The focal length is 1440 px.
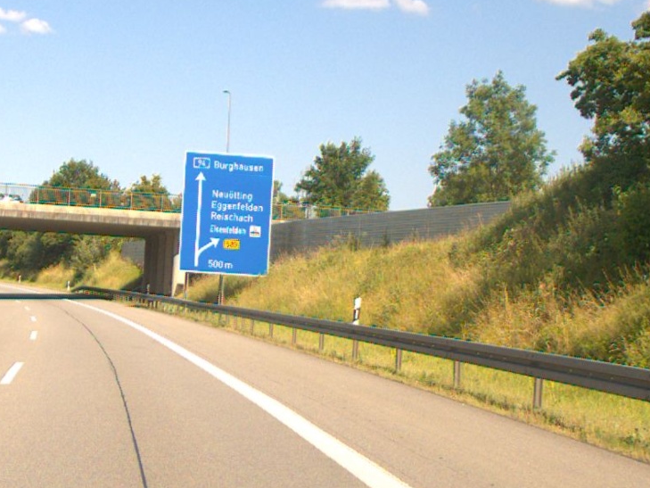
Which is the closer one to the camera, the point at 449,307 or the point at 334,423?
the point at 334,423

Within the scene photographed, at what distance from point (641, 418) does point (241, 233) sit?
59.1 m

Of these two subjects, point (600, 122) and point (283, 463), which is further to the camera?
point (600, 122)

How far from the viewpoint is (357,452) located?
13273 millimetres

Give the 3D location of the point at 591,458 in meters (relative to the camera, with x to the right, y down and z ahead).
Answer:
(2.35, 1.82, 13.19)

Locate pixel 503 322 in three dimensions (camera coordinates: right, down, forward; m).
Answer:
(3.84, 1.63, 31.95)

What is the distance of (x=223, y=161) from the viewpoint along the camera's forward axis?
75.8m

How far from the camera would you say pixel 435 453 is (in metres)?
13.3

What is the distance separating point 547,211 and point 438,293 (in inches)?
143

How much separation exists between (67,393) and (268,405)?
3267 millimetres

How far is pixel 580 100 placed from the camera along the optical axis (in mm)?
40343

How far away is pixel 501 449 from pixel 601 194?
24.5m

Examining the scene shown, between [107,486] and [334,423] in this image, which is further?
[334,423]

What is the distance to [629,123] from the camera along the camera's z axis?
38874 millimetres

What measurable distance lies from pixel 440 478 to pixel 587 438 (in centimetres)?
366

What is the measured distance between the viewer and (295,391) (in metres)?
20.4

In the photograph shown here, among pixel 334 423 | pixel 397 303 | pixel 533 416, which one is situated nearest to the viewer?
pixel 334 423

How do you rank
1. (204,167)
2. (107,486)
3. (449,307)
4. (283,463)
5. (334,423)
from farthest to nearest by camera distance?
1. (204,167)
2. (449,307)
3. (334,423)
4. (283,463)
5. (107,486)

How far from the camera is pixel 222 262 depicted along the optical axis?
7578cm

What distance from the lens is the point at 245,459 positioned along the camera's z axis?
12.6 metres

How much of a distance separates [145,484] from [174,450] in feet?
7.85

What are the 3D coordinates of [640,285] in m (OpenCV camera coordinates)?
(5.93, 0.76, 28.29)

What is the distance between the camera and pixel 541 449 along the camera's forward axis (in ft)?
45.1
